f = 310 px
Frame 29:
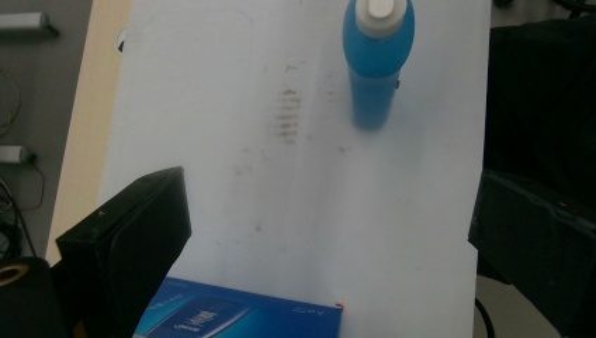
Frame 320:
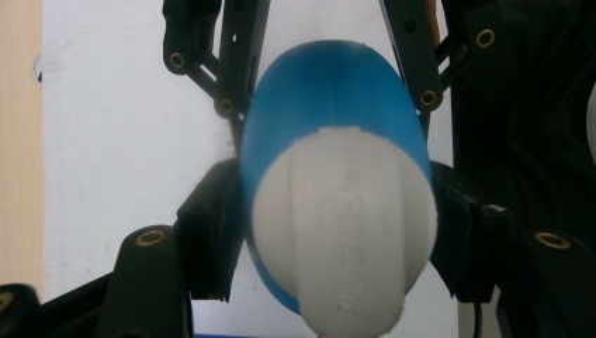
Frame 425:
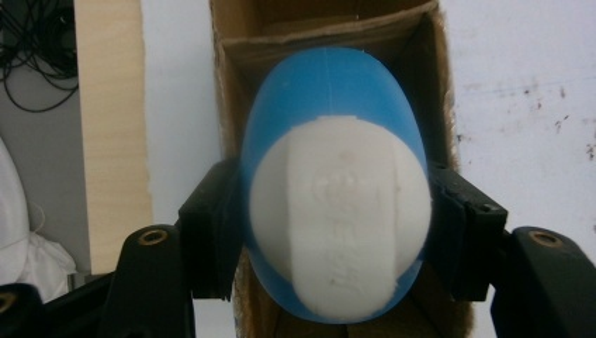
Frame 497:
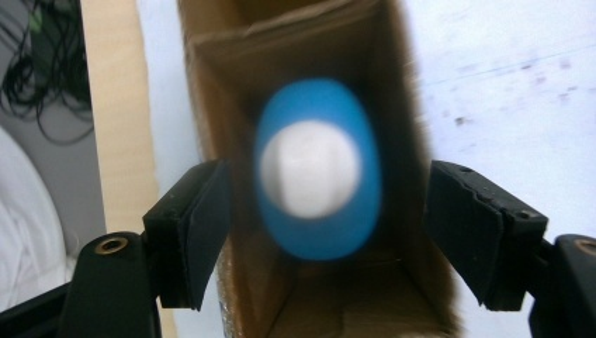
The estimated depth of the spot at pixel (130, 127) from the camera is 14in.
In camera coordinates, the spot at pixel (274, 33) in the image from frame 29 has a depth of 16in.
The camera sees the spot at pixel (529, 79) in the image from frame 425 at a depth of 11in.
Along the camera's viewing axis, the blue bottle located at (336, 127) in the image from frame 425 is 3in out.
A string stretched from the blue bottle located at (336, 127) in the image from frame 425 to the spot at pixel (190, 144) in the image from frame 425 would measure 10in.
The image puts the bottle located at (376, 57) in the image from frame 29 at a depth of 9in.
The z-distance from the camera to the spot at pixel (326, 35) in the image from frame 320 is 14in.
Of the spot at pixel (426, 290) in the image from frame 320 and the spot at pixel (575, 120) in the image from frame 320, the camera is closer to the spot at pixel (426, 290) in the image from frame 320.
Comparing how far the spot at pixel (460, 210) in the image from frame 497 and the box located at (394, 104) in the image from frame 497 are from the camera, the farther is the box located at (394, 104) in the image from frame 497.
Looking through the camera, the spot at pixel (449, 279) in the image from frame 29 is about 13in away.
